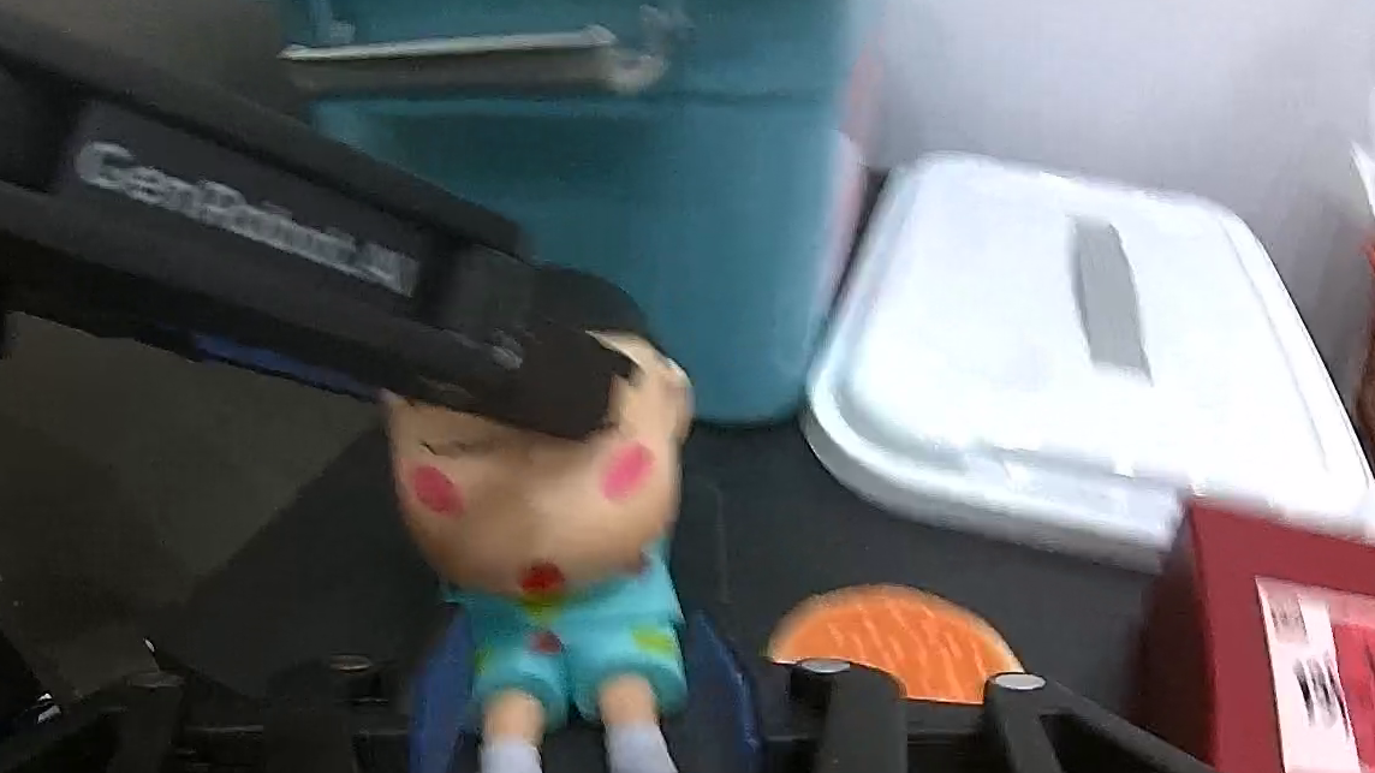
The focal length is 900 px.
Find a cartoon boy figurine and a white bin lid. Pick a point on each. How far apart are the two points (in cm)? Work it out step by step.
Cartoon boy figurine: at (542, 534), depth ≈ 16.2 cm
White bin lid: at (1051, 355), depth ≈ 26.9 cm
Gap across the image ≈ 16.7 cm
Depth gap = 26.9 - 16.2 = 10.7 cm
Total distance = sqrt(gap across the image^2 + depth gap^2) = sqrt(16.7^2 + 10.7^2) = 19.8 cm
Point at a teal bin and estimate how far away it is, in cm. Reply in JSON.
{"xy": [636, 78], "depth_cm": 19.9}
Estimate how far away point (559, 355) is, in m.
0.135
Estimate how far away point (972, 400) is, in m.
0.251
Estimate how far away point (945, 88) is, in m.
0.462
